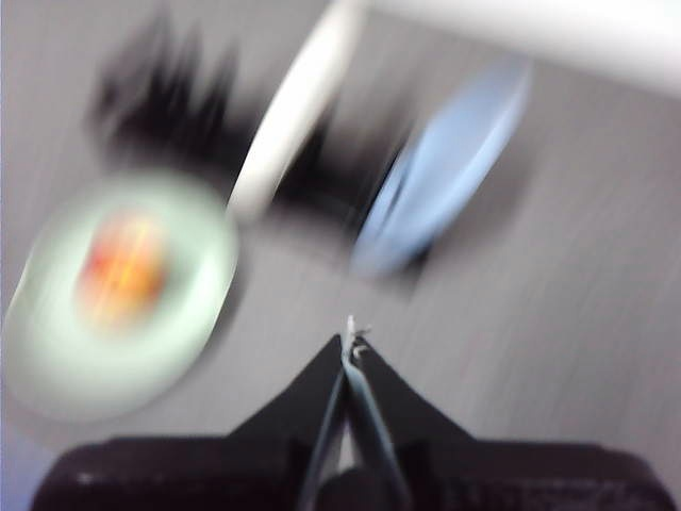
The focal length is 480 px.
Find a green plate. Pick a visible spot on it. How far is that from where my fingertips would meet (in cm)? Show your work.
Where the fingertips would meet: at (348, 346), depth: about 13.4 cm
Green plate: at (75, 372), depth: about 42.8 cm
Forward = object depth - fingertip depth = 42.8 - 13.4 = 29.4 cm
Right of the fingertips: about -24.3 cm
Down from the fingertips: about 7.9 cm
Straight-line distance = sqrt(forward^2 + right^2 + down^2) = sqrt(29.4^2 + (-24.3)^2 + 7.9^2) = 39.0 cm
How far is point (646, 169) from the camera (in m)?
0.613
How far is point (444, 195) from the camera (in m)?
0.371
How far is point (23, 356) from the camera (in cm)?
43.7
